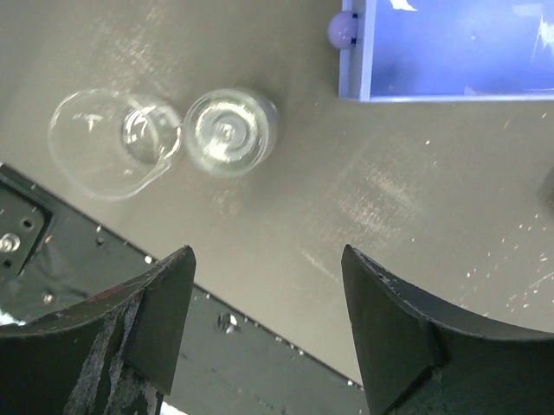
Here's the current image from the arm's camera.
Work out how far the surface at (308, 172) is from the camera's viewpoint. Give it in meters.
0.245 metres
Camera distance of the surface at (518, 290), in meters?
0.267 metres
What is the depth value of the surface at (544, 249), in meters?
0.256 metres
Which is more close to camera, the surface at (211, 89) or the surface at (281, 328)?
The surface at (211, 89)
